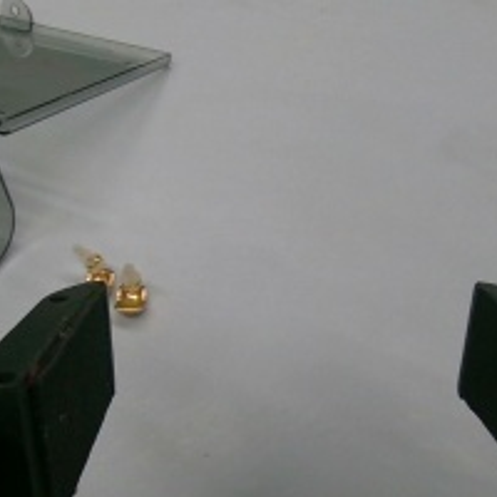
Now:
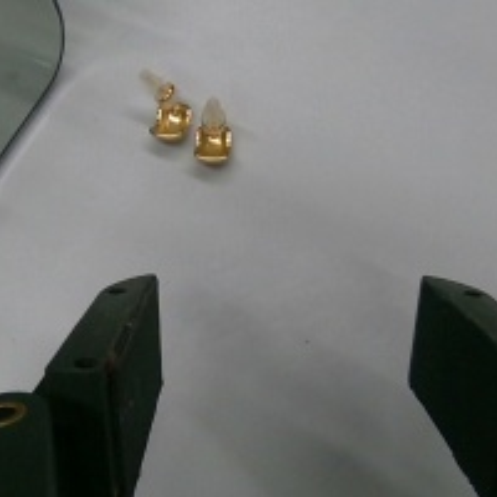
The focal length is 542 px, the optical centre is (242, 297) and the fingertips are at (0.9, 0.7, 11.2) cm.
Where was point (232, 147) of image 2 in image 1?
[147, 301]
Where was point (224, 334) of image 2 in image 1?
[137, 452]
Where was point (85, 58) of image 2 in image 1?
[31, 237]
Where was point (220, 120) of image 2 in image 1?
[135, 279]
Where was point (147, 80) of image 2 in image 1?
[78, 252]
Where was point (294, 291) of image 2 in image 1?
[197, 414]
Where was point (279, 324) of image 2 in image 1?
[183, 441]
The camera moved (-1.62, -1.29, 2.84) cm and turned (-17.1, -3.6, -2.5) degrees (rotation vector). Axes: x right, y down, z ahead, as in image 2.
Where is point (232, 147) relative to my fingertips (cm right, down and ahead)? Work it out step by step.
In image 1: (147, 301)
Lens distortion: small
Corrected for the turn = (147, 301) rotated by (17.1, 3.6, 2.5) degrees = (182, 132)
Disparity in x = 182 − 232 = -50 px
Pixels from centre = 182 − 242 = -60 px
Depth = (focal length × move right − pixels from centre × move ahead) / disparity = (542 × (-1.62) − (-60) × 2.84) / (-50) = (-878.04 − (-170.4)) / (-50) = -707.64 / (-50) = 14.2 cm
Right of the camera = (x − centre x) × depth / focal length = (232 − 242) × 14.2 / 542 = -0.3 cm
Down from the camera = (y − centre y) × depth / focal length = (147 − 297) × 14.2 / 542 = -3.9 cm
From the fingertips = (right, down, depth) − fingertips = (-0.3, -3.9, 14.2) − (0.9, 0.7, 11.2) = (-1.2, -4.6, 3.0) cm
If I closed now, would that point be between the fingertips? no
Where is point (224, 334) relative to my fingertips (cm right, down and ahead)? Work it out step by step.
In image 1: (137, 452)
Lens distortion: small
Corrected for the turn = (137, 452) rotated by (17.1, 3.6, 2.5) degrees = (173, 282)
Disparity in y = 282 − 334 = -52 px
Pixels from centre = 282 − 297 = -15 px
Depth = (focal length × move down − pixels from centre × move ahead) / disparity = (542 × (-1.29) − (-15) × 2.84) / (-52) = (-699.18 − (-42.6)) / (-52) = -656.58 / (-52) = 12.6 cm
Right of the camera = (x − centre x) × depth / focal length = (224 − 242) × 12.6 / 542 = -0.4 cm
Down from the camera = (y − centre y) × depth / focal length = (334 − 297) × 12.6 / 542 = 0.9 cm
From the fingertips = (right, down, depth) − fingertips = (-0.4, 0.9, 12.6) − (0.9, 0.7, 11.2) = (-1.3, 0.2, 1.4) cm
If I closed now, would that point be between the fingertips? maybe
